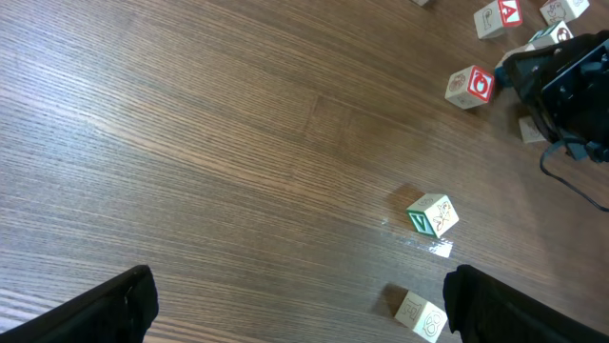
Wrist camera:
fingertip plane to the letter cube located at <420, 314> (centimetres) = 12.2
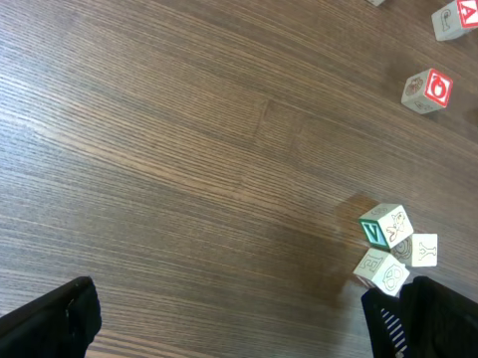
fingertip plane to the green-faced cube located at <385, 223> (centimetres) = 16.8
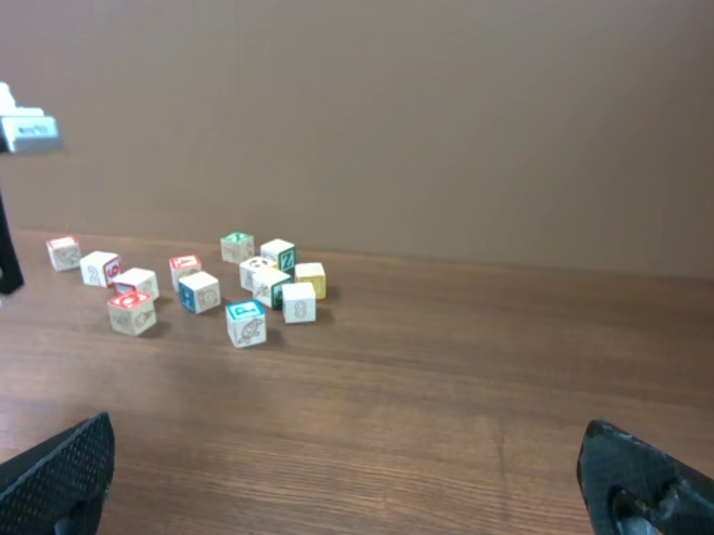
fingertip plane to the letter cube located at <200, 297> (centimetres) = 35.3
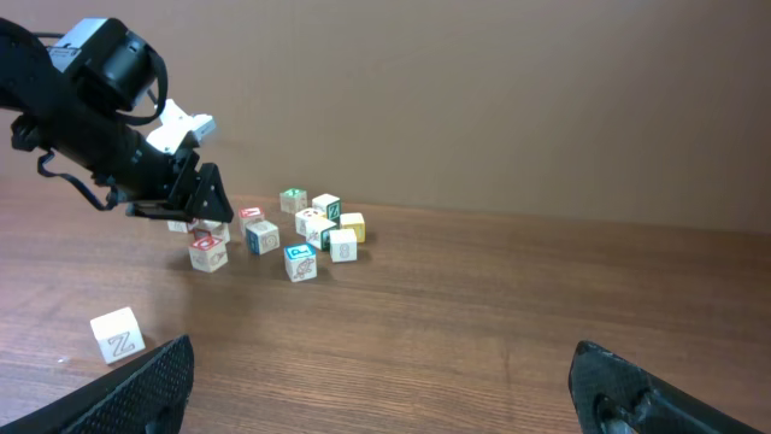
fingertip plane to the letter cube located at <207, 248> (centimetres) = 31.2
